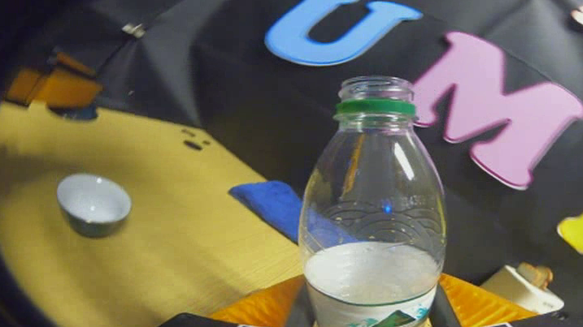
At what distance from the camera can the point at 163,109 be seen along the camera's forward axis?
0.726 m

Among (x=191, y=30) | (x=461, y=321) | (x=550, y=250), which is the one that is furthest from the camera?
(x=191, y=30)

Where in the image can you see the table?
(174, 248)

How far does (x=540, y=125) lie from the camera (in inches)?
15.59

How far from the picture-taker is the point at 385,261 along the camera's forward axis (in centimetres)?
8.8

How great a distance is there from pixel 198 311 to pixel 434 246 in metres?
0.205

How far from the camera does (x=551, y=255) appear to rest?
1.219ft

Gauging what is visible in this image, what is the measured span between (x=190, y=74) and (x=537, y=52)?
0.928 meters

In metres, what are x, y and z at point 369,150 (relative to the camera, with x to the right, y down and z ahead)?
(0.029, -0.006, 0.097)

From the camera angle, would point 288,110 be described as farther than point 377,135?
Yes

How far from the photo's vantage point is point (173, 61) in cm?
69.4

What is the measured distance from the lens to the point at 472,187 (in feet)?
1.520

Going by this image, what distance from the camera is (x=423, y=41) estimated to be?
519mm

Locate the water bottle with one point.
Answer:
(371, 224)

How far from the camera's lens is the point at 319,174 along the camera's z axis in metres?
0.108

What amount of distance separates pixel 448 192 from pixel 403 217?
1.623 ft

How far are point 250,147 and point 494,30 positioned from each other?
74.3 cm

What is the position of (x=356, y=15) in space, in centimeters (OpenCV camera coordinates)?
(13.6, -45.2, 59.8)

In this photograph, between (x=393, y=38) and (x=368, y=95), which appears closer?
(x=368, y=95)
